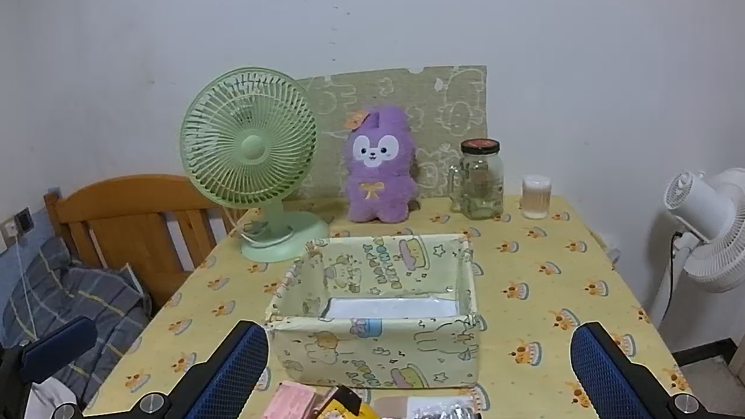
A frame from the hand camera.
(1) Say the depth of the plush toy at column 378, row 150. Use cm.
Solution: About 66.8 centimetres.
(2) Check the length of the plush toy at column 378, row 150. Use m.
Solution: About 0.222 metres.
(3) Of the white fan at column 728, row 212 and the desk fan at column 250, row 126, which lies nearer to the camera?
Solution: The desk fan.
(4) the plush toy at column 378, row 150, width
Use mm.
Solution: About 121 millimetres.
